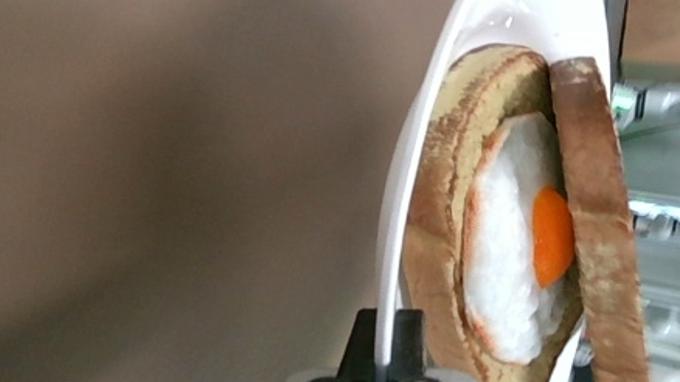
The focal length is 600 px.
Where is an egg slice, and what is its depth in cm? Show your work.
Location: (519, 222)
Edges: (518, 117), (518, 362)
Apparent span = 362 − 117 = 245 px
True span ≈ 8.2 cm
Depth = focal length × true span ÷ apparent span = 600 × 8.2 ÷ 245 = 20.1 cm
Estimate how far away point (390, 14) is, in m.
0.393
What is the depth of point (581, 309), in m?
0.226
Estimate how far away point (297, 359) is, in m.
0.328
